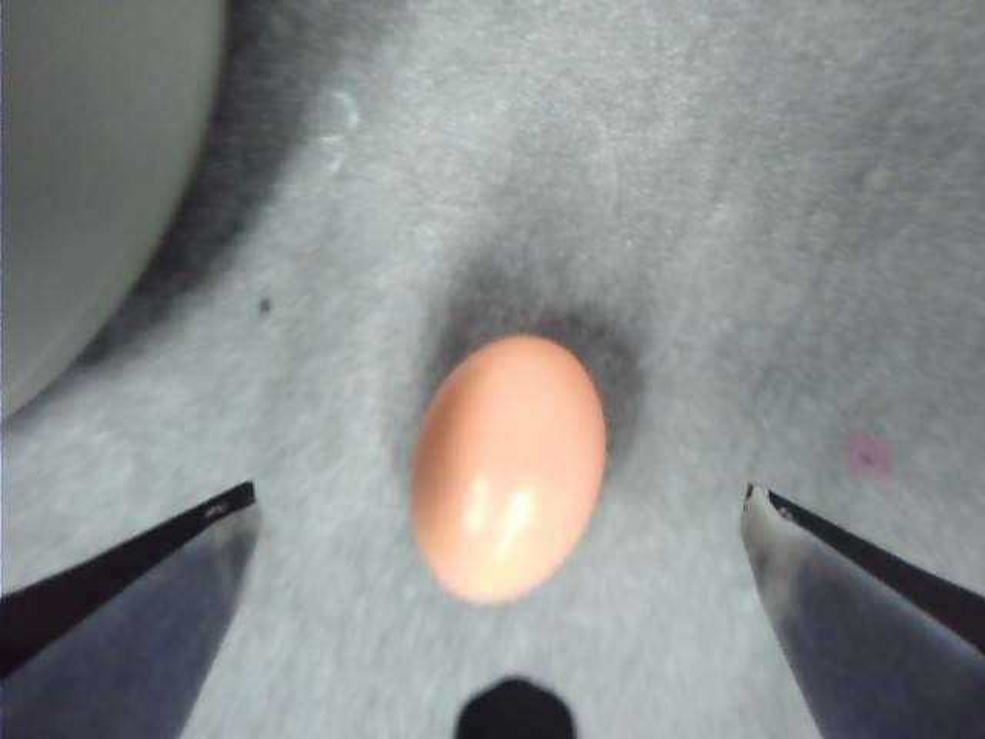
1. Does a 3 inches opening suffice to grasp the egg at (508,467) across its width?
Yes.
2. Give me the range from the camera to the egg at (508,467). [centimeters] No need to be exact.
15
